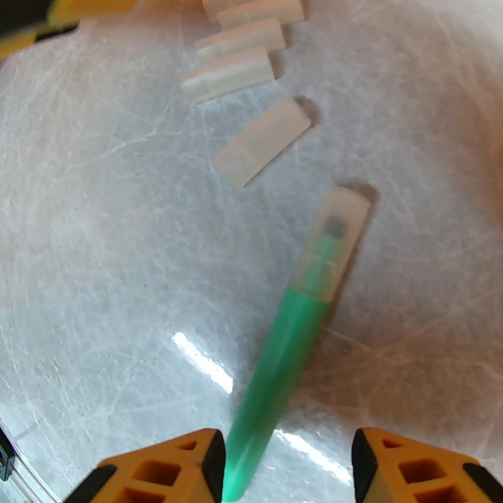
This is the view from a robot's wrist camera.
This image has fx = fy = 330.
Given the wrist camera frame, should the end effector be moved up or down to point directly at the green pen at <277, 354>? Reply in plain English.
In the picture, up.
how far forward along the tool axis is the green pen at <277, 354> relative to the finger tips
In cm, please. Reply in plain English.
The green pen at <277, 354>: 2.5 centimeters.
How much do the fingers need to go left or right to get in line with the green pen at <277, 354> in cm? Reply in plain English.
0.3 centimeters to the left.
